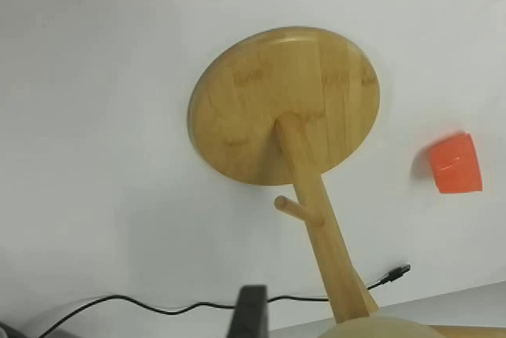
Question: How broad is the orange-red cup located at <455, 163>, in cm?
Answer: 4.6 cm, roughly.

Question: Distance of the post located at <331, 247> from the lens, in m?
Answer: The post located at <331, 247> sits about 0.400 m away.

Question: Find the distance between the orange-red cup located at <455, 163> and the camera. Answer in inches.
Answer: It's about 22.0 in away.

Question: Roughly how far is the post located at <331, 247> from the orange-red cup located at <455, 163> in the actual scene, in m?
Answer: I'd say 0.218 m.

